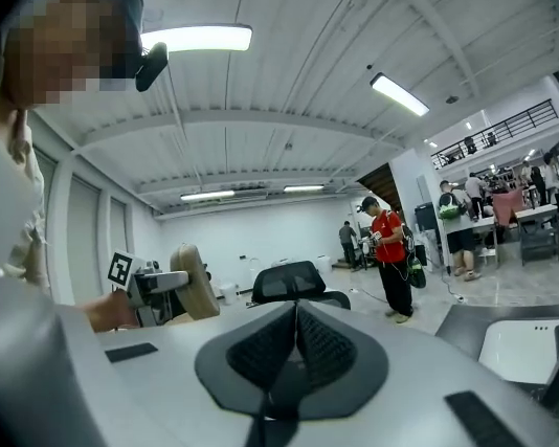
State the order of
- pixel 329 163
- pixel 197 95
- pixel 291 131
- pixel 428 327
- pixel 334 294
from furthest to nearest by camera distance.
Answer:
pixel 329 163
pixel 291 131
pixel 197 95
pixel 428 327
pixel 334 294

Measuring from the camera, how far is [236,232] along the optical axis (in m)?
4.760

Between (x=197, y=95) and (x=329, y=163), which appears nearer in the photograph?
(x=197, y=95)

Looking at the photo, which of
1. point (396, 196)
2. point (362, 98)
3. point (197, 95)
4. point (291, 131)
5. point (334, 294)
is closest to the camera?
point (334, 294)

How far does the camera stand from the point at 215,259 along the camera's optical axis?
4.530 metres

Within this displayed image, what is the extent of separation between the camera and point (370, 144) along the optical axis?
9.268 feet

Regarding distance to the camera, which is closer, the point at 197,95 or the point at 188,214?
the point at 197,95

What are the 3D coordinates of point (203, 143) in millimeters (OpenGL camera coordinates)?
(-1224, 1249, -2299)

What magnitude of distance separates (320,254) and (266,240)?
188.5 cm

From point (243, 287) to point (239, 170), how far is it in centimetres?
327.2

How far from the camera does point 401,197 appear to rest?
3169mm

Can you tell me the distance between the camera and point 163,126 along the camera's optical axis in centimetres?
151.8

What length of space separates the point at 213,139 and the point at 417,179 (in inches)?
198.67

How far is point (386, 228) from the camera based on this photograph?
1.391 metres

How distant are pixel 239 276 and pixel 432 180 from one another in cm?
539.9

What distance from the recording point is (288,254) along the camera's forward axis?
16.267ft

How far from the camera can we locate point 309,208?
5298 mm

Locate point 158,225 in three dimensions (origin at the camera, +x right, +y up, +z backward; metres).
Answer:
(-3.565, -0.055, -4.190)

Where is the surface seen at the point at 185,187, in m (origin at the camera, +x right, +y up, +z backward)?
(-1.994, 0.746, -3.152)

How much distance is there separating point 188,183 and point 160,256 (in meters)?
2.381

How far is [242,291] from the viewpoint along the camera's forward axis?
4.512m

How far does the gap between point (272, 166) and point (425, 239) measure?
11.511ft

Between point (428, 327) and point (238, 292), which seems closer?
point (428, 327)
